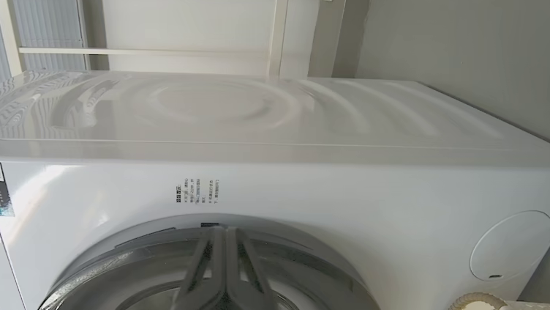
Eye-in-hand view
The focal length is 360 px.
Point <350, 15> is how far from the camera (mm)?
around 990 mm
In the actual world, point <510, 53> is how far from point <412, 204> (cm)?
around 31.4 cm
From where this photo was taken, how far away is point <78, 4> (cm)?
around 94.0 cm
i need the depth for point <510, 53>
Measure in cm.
around 53.6 cm
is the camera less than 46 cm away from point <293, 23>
nope
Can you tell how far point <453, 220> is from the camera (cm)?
around 37.3 cm
